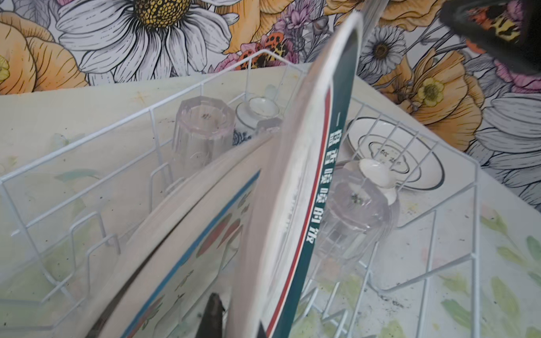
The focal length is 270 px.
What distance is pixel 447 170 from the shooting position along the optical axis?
22.68 inches

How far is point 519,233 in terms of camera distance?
0.511 meters

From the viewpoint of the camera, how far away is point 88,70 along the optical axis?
42.7cm

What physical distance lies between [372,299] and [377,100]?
49.2cm

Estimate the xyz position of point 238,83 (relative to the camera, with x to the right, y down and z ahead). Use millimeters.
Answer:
(-73, -175, 573)

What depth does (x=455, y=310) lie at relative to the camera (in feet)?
1.209

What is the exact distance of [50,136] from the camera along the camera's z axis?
0.337 metres

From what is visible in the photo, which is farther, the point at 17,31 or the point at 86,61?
the point at 86,61

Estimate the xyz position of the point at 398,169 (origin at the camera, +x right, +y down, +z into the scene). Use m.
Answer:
(0.226, -0.002, 0.526)

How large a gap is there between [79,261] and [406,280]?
388 mm

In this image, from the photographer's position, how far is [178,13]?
0.461 m

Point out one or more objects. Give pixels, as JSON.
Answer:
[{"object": "watermelon-print plate", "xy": [173, 259]}, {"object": "dark ring", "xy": [396, 160]}]

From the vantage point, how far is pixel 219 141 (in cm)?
28.0

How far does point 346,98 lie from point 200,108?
0.686ft

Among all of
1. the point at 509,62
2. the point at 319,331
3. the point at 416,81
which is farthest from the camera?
the point at 416,81

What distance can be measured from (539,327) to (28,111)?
74.2cm

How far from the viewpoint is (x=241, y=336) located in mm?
68

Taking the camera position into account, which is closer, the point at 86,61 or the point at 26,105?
the point at 26,105
